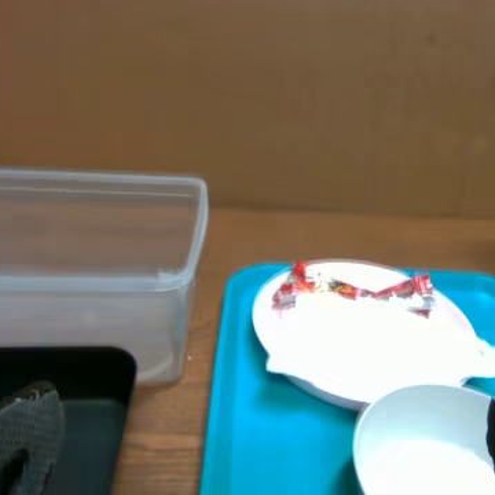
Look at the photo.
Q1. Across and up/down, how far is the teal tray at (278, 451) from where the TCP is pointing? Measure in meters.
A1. 0.001 right, then 0.171 down

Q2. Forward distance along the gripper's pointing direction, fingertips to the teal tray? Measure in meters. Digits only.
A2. 0.129

